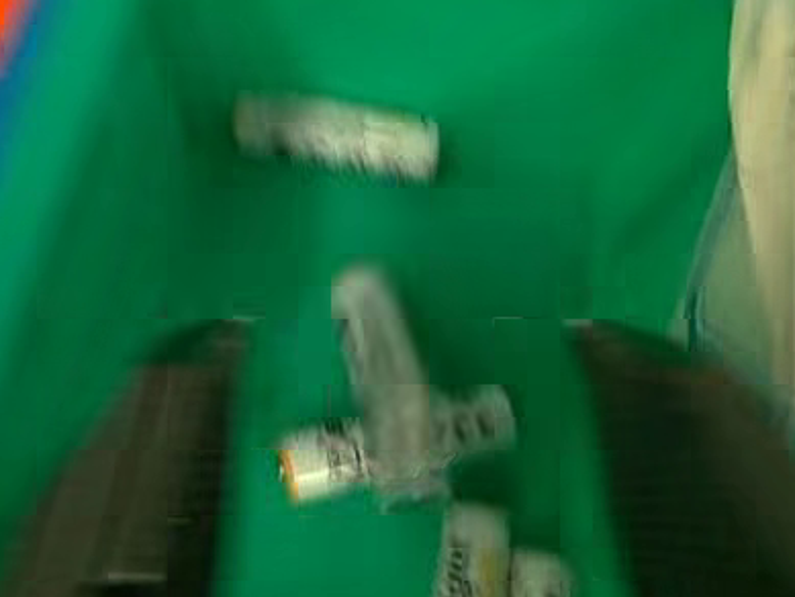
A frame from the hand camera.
The depth of the silver battery at (336, 133) is 21cm.
Lengthwise, the silver battery at (336, 133) comes in at around 5cm.
